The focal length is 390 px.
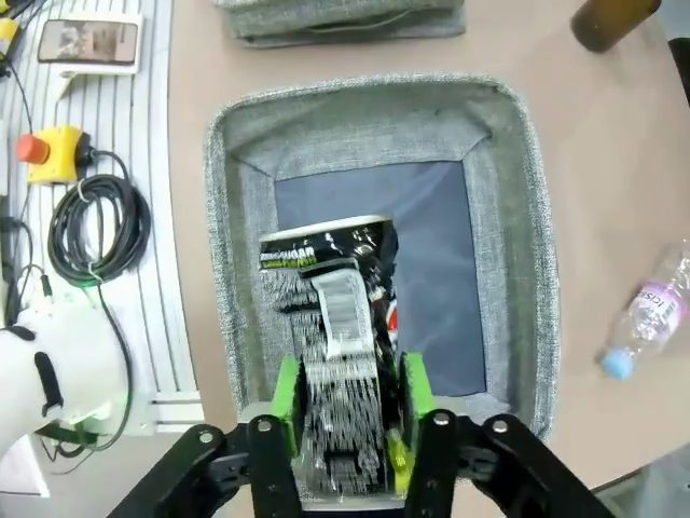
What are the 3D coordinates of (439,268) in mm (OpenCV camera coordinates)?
(78, 1, 316)

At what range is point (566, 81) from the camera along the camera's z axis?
1.039ft

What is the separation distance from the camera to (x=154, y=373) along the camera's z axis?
1.499ft

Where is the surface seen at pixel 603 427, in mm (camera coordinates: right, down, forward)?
(277, 173, 327)

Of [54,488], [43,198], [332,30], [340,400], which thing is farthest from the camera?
[54,488]

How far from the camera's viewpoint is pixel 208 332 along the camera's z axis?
0.323 m

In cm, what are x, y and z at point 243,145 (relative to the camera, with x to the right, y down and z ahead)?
(-7.8, -9.4, 28.3)

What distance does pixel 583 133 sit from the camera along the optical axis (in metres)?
0.318

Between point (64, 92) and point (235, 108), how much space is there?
1.492 feet

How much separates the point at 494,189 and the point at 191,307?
27.9cm

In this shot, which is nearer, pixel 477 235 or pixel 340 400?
pixel 340 400

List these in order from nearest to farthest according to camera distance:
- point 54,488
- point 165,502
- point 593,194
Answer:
point 165,502 < point 593,194 < point 54,488

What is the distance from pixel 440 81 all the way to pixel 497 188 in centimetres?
10.9

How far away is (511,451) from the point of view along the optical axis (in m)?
0.088

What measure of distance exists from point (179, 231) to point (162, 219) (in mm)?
167

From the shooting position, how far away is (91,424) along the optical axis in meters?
0.439

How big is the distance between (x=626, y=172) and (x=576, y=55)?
13.3 cm

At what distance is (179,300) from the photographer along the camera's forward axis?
1.507 ft

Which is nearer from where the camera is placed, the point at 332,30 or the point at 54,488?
the point at 332,30

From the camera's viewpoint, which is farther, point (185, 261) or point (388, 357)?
point (185, 261)

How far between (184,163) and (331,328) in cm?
26.6

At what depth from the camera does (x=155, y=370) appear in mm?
457

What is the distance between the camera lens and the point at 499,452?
91mm
